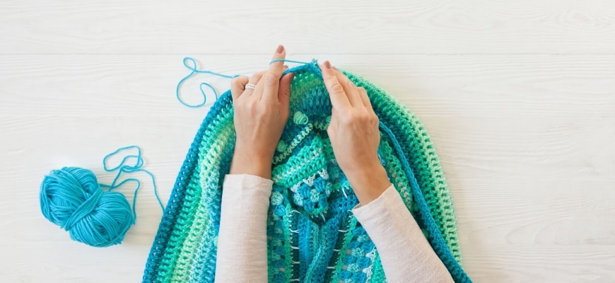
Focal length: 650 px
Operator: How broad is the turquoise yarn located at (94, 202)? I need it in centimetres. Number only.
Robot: 11.8
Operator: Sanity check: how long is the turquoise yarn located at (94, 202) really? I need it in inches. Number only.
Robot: 6.7
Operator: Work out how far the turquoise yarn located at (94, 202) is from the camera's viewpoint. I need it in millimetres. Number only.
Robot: 952
